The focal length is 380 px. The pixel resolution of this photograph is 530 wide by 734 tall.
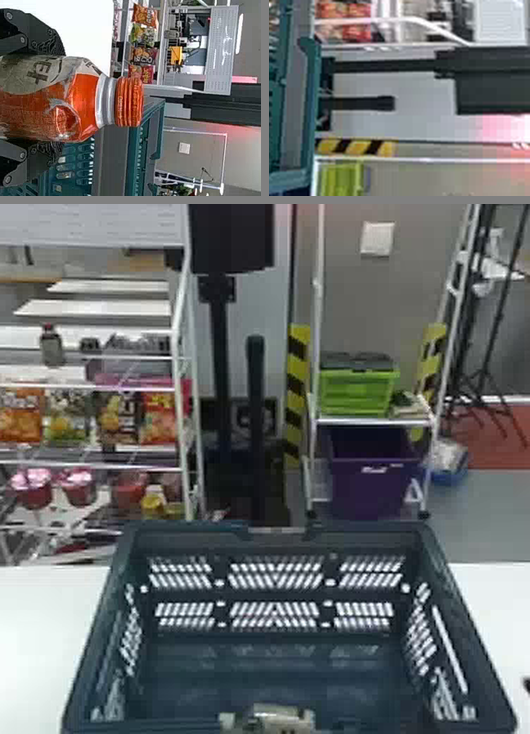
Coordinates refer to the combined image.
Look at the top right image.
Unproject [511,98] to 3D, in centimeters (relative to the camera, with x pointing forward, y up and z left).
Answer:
(147.2, -0.1, -42.4)

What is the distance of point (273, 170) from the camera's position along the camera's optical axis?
18.06 inches

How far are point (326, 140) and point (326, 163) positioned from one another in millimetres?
346

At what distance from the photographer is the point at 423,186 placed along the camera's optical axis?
84.43 inches

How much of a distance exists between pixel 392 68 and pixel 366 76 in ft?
2.851

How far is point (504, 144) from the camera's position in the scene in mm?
2117

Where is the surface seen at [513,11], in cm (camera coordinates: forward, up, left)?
(145.8, 33.4, -43.5)

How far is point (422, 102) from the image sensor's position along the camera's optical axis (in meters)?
2.231

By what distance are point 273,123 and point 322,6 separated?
1.107m

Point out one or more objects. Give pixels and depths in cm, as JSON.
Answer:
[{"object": "basket", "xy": [299, 100], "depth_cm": 46.5}]

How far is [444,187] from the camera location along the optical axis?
2.120m

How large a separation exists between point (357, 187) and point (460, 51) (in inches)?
34.79

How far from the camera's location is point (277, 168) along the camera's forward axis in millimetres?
459

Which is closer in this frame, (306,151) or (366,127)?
(306,151)

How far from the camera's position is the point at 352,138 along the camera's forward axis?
2.286 meters

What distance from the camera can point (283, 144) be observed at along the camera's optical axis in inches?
18.11

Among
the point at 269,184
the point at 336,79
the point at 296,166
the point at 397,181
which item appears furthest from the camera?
the point at 336,79
